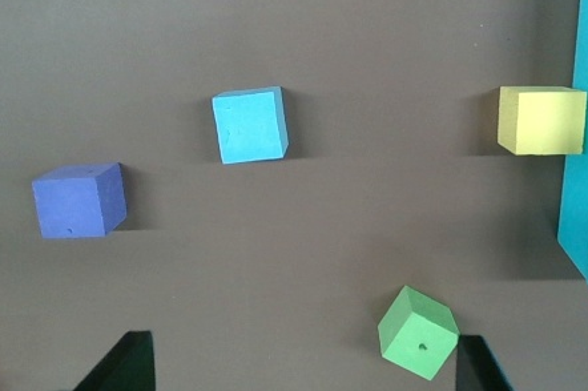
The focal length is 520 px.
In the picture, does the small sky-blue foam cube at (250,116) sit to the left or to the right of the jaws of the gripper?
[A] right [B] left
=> [B] left
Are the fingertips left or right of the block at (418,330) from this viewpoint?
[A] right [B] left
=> [B] left
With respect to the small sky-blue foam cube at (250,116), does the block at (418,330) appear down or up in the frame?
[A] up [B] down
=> [B] down
